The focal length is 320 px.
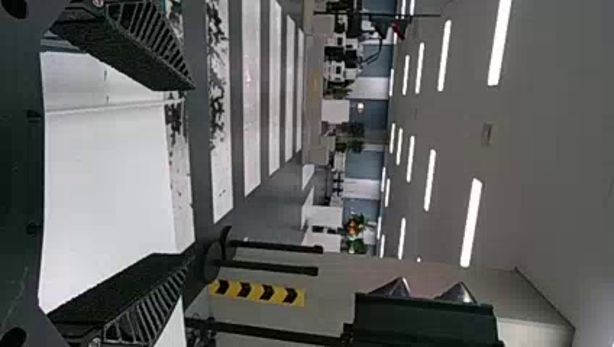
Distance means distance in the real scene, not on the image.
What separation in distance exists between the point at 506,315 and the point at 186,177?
98.56 inches

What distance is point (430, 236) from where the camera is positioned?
6.040m

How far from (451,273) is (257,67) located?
286.4 cm

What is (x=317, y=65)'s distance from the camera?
7302 millimetres

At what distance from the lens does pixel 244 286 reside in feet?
8.356

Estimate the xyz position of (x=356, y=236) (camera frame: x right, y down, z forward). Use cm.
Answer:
(172.2, 223.5, 1088.3)

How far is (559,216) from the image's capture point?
94.68 inches

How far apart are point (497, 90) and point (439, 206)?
253.8 centimetres

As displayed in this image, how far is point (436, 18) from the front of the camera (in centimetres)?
665.8

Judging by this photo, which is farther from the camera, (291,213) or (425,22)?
(425,22)

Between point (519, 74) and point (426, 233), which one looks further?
point (426, 233)

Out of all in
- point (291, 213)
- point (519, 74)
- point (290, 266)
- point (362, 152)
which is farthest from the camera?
point (362, 152)

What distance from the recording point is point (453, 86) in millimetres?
5279

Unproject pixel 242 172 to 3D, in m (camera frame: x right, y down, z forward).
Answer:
(-0.661, 0.008, 3.217)

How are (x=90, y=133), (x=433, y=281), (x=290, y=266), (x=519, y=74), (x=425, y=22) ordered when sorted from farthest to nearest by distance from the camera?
(x=425, y=22)
(x=519, y=74)
(x=433, y=281)
(x=290, y=266)
(x=90, y=133)

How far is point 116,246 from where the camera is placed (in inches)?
19.58

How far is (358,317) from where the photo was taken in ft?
5.543

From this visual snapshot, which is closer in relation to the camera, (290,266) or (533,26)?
(290,266)

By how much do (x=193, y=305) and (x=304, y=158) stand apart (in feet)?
15.642

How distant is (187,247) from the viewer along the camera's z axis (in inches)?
87.33

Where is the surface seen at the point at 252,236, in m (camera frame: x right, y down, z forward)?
(-0.637, 0.755, 3.675)

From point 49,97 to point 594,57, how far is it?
3.013m

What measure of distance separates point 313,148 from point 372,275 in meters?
4.407
